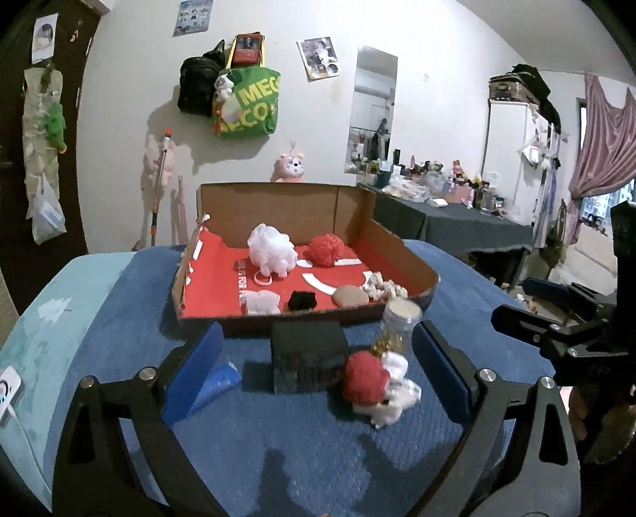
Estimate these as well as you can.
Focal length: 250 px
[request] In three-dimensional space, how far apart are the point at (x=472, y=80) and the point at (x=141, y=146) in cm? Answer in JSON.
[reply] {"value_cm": 243.6}
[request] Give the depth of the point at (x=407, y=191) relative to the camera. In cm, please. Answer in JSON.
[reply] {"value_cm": 115.0}
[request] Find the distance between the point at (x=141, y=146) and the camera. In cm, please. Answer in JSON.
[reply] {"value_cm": 100.9}
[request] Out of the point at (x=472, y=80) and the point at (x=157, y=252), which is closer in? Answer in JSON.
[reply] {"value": "point at (x=157, y=252)"}
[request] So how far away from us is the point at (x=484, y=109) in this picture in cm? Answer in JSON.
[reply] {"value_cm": 147.3}
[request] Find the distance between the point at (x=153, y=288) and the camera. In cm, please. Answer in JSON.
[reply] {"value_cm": 33.1}
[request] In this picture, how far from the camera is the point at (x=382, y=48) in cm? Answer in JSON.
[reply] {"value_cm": 111.5}
